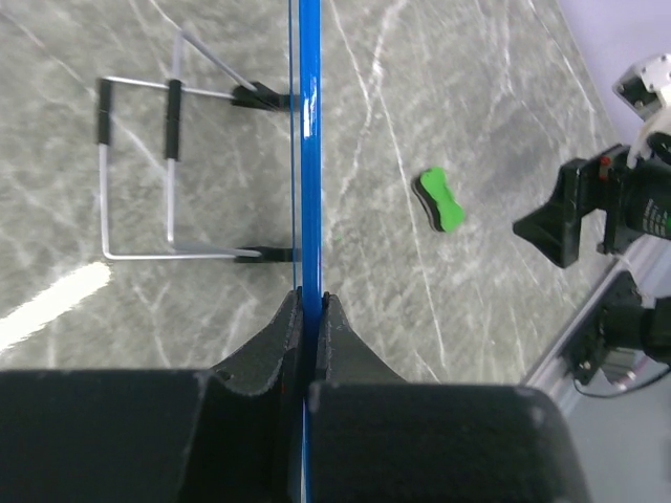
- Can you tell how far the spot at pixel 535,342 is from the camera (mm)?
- I'd say 558 millimetres.
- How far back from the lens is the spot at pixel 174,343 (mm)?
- It's about 356 millimetres away.
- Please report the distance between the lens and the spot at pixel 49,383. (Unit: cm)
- About 3.4 centimetres.
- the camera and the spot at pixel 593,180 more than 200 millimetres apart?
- Yep.
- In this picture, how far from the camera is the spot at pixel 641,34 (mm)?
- It's 611 millimetres away.
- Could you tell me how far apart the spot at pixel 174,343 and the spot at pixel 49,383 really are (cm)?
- Close to 34.9 centimetres.
